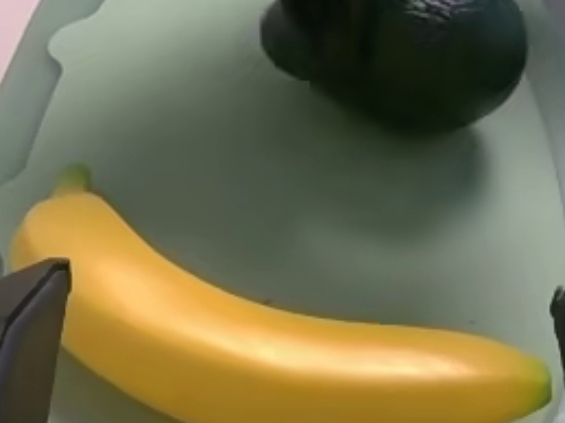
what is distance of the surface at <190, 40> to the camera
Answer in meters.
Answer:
0.345 m
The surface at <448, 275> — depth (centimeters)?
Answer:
25.6 cm
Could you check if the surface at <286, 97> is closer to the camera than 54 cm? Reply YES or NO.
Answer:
YES
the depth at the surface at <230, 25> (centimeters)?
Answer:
35.3 cm
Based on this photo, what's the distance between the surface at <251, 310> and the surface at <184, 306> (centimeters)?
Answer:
1.6 cm
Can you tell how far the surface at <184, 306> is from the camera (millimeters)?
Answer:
208 mm
